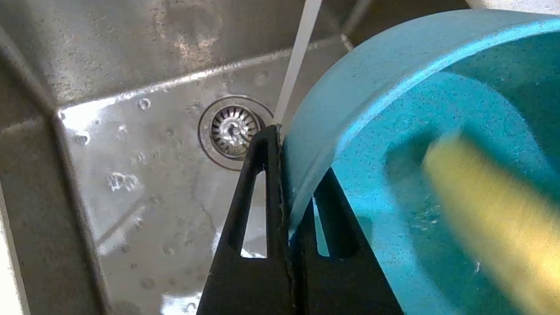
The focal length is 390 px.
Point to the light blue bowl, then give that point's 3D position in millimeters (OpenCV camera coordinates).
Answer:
(459, 86), at (72, -29, 163)

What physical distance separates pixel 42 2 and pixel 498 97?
0.39 m

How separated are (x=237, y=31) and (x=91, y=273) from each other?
1.178 feet

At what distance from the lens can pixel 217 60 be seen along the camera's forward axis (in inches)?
22.09

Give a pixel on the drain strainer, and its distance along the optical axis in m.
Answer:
(231, 129), 0.564 m

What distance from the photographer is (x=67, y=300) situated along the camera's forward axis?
0.34 metres

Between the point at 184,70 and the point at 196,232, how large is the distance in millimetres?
229

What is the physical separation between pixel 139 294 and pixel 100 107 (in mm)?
258

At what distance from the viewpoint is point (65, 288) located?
34.7cm

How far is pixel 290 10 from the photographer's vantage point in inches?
20.61

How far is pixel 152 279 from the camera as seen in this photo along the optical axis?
473 millimetres

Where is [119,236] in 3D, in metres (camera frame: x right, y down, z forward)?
(-0.204, 0.101, 0.481)

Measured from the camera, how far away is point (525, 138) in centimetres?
17.9

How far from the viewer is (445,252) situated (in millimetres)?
192

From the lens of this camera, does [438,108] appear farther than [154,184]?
No

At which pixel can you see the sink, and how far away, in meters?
[111,86], 0.508 meters

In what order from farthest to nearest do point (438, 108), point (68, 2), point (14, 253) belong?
point (68, 2) → point (14, 253) → point (438, 108)

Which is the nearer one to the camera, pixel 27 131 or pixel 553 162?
pixel 553 162

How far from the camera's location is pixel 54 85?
0.46 metres

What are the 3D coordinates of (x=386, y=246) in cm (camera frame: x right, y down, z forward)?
(5.1, 4.3, 19.3)
